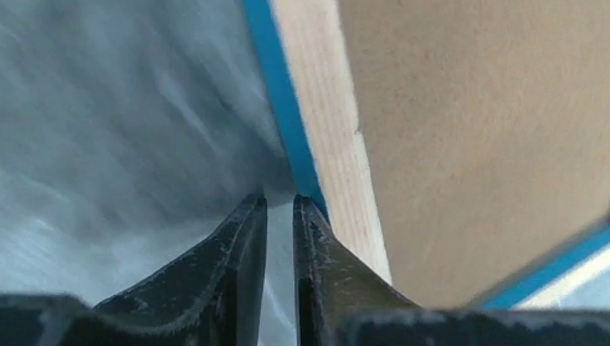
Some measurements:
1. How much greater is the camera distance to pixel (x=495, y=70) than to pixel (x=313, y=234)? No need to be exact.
approximately 0.06 m
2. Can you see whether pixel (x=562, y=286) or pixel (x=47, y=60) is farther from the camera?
pixel (x=562, y=286)
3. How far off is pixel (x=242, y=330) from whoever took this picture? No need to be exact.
approximately 0.10 m
